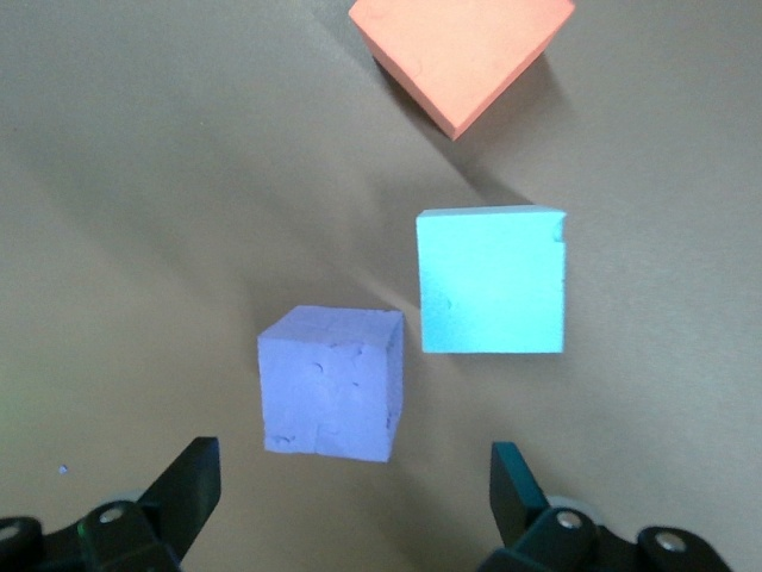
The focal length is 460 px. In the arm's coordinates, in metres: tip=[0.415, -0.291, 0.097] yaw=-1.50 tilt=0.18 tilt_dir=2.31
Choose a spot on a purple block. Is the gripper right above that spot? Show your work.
Purple block: at (331, 381)
Spot straight below the gripper: (377, 405)
Offset right in the picture ≈ -0.021 m
Offset up in the picture ≈ 0.011 m
Picture right, in the arm's axes = (cos(yaw), sin(yaw)) = (cos(-1.50), sin(-1.50)) = (0.071, -0.997)
Picture up, in the arm's axes = (-sin(yaw), cos(yaw)) = (0.997, 0.071)
Move = offset right × picture right + offset up × picture up = -0.021 × (0.071, -0.997) + 0.011 × (0.997, 0.071) = (0.009, 0.022) m
Target = tip + move = (0.415, -0.291) + (0.009, 0.022) = (0.424, -0.269) m
Length of the move = √(0.009² + 0.022²) = 0.024 m
Lined up (within 0.02 m)? 0.024 ≥ 0.02, so no
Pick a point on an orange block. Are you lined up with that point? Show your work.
Orange block: at (458, 54)
Spot straight below the gripper: (377, 405)
Offset right in the picture ≈ 0.035 m
Offset up in the picture ≈ 0.146 m
Picture right, in the arm's axes = (cos(yaw), sin(yaw)) = (cos(-1.50), sin(-1.50)) = (0.071, -0.997)
Picture up, in the arm's axes = (-sin(yaw), cos(yaw)) = (0.997, 0.071)
Move = offset right × picture right + offset up × picture up = 0.035 × (0.071, -0.997) + 0.146 × (0.997, 0.071) = (0.148, -0.025) m
Target = tip + move = (0.415, -0.291) + (0.148, -0.025) = (0.563, -0.316) m
Length of the move = √(0.148² + (-0.025)²) = 0.150 m
Lined up (within 0.02 m)? 0.150 ≥ 0.02, so no
